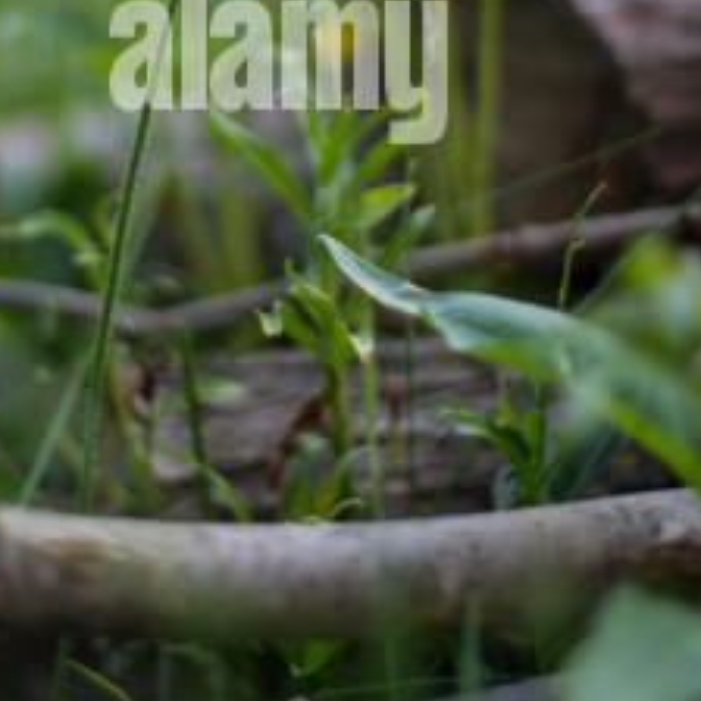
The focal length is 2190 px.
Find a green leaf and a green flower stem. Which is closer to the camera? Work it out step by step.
Green leaf: at (477, 320), depth ≈ 43.3 cm
Green flower stem: at (120, 264), depth ≈ 49.7 cm
Depths: 43.3 < 49.7
Answer: green leaf
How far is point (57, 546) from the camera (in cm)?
40.8
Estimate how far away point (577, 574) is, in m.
0.437
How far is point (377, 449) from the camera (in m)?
0.556
